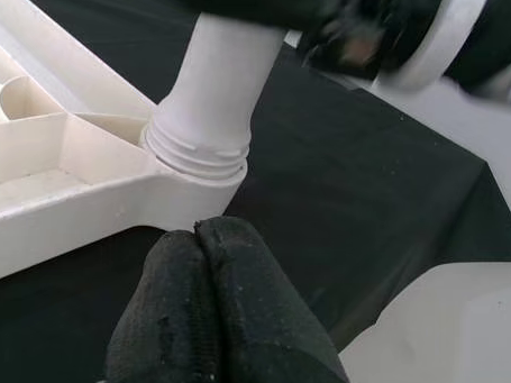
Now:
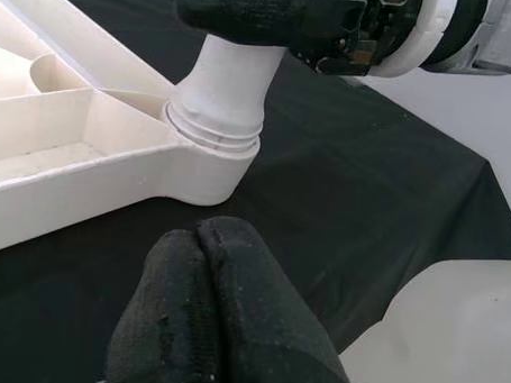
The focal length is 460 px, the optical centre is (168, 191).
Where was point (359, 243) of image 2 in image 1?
[356, 257]
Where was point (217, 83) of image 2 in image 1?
[199, 103]
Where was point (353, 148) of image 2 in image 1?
[348, 155]
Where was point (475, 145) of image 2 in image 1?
[473, 146]
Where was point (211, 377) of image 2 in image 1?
on the gripper
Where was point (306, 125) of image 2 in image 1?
[299, 132]
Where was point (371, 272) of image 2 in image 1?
[368, 287]
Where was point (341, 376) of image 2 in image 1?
on the gripper
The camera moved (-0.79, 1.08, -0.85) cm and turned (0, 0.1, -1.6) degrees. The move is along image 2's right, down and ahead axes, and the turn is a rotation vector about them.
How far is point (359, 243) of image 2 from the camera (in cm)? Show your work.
Same point in image 1: (356, 257)
Lens distortion: small
Corrected for the turn = (356, 257) rotated by (0, -0.1, 1.6) degrees = (353, 262)
Disparity in y = 262 - 243 = 19 px
Pixels from centre = 262 - 191 = 71 px
Depth = (focal length * move down - pixels from centre * move ahead) / disparity = (460 * 1.08 - 71 * (-0.85)) / 19 = (496.8 - (-60.35)) / 19 = 557.15 / 19 = 29.3 cm
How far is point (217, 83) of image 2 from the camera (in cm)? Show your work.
Same point in image 1: (199, 103)
Lens distortion: small
Corrected for the turn = (199, 103) rotated by (0, -0.1, 1.6) degrees = (201, 104)
Disparity in y = 104 - 83 = 21 px
Pixels from centre = 104 - 191 = -87 px
Depth = (focal length * move down - pixels from centre * move ahead) / disparity = (460 * 1.08 - (-87) * (-0.85)) / 21 = (496.8 - 73.95) / 21 = 422.85 / 21 = 20.1 cm
